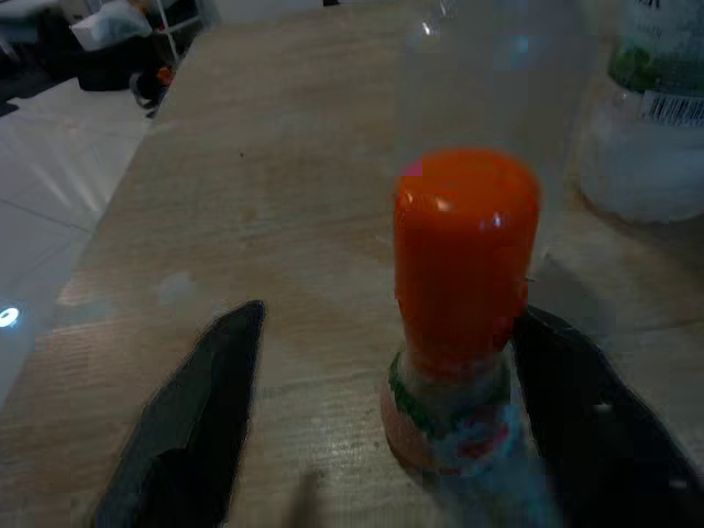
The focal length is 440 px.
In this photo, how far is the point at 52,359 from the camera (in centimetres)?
19.6

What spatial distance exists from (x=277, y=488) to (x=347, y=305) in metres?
0.08

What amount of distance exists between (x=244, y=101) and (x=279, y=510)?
0.31m

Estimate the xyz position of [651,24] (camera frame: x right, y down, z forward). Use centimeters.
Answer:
(10.5, -8.6, 15.5)

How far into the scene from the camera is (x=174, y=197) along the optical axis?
0.27 m

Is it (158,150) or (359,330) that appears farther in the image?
(158,150)

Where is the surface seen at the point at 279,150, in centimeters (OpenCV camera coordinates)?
(-5.1, -7.9, 29.7)

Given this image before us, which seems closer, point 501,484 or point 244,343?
point 244,343

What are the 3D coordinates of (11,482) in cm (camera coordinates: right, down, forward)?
(-12.3, 7.7, 15.7)

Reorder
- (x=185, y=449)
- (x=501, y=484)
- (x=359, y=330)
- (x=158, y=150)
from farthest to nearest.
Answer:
(x=158, y=150) > (x=359, y=330) > (x=501, y=484) > (x=185, y=449)

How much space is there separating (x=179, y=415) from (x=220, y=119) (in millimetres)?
314

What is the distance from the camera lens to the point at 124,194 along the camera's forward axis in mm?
284

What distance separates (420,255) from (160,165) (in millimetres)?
282

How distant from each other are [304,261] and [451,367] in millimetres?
135

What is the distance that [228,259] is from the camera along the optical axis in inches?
8.91

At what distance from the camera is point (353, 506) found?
5.39 inches

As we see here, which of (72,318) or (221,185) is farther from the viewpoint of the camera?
(221,185)

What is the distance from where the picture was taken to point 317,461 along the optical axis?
0.15 m

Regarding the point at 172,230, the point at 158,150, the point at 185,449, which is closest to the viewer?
the point at 185,449

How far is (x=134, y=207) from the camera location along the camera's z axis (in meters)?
0.27

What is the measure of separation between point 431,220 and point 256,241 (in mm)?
178

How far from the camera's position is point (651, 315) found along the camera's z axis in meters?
0.17

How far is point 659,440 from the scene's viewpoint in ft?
0.21
